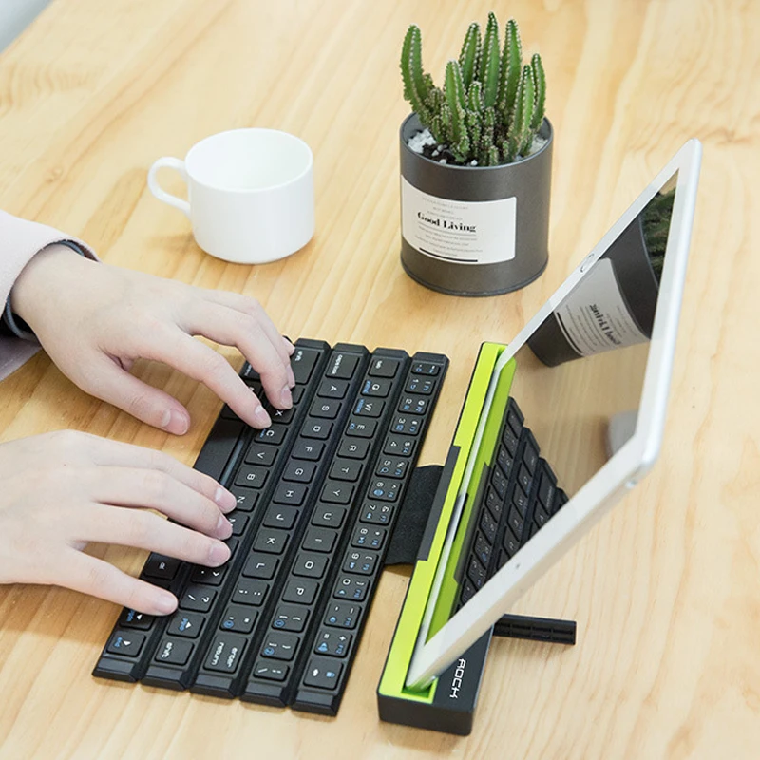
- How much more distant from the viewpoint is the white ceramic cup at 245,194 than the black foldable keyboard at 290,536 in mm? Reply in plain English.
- Along the depth axis, the white ceramic cup at 245,194 lies beyond the black foldable keyboard at 290,536 by 163 millimeters.
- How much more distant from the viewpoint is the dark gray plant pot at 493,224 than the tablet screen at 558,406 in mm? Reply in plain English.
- Along the depth axis, the dark gray plant pot at 493,224 lies beyond the tablet screen at 558,406 by 147 millimeters.
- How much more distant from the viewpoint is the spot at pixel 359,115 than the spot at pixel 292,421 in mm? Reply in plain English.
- Along the depth axis, the spot at pixel 359,115 lies beyond the spot at pixel 292,421 by 260 millimeters.
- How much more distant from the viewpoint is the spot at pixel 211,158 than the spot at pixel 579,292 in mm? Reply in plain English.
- Along the depth axis, the spot at pixel 211,158 lies beyond the spot at pixel 579,292 by 191 millimeters.
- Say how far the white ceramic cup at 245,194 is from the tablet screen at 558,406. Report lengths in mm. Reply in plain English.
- The distance from the white ceramic cup at 245,194 to the tablet screen at 558,406 is 276 millimeters.
